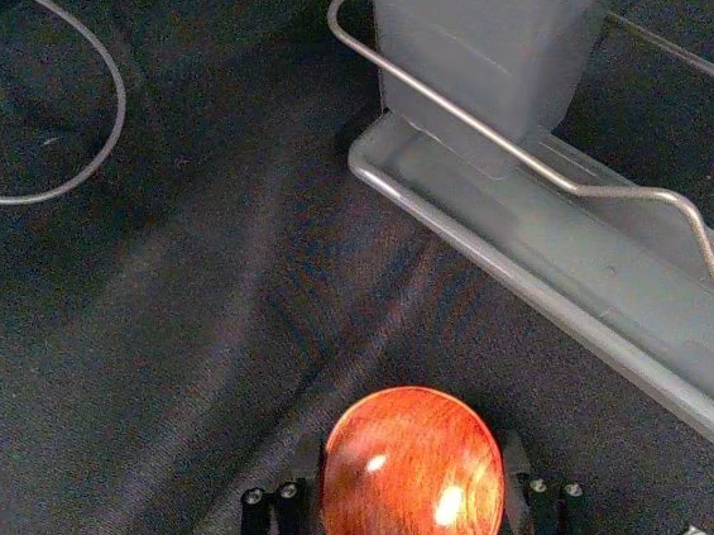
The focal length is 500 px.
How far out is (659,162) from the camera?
0.23 meters

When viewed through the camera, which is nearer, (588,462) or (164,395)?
(588,462)

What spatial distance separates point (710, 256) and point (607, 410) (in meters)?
0.09

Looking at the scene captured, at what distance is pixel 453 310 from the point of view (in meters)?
0.21

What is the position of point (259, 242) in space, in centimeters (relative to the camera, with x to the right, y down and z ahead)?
(-4.4, -1.1, 22.6)

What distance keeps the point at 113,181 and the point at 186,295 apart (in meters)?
0.07

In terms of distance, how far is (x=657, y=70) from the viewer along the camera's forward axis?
9.77 inches

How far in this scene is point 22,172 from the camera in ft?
0.82

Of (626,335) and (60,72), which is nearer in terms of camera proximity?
(626,335)

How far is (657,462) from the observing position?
17.6 centimetres

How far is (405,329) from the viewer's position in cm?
20.5

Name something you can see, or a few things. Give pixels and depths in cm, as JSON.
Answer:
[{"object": "bowl", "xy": [415, 474], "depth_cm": 16.7}]

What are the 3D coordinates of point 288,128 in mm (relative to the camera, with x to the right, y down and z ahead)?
(-34, -69, 249)

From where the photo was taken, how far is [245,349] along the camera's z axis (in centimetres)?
20.8

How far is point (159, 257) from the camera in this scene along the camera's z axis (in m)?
0.23

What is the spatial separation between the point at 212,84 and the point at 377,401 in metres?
0.19

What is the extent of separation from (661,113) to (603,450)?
167mm

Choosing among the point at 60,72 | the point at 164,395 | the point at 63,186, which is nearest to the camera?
the point at 164,395
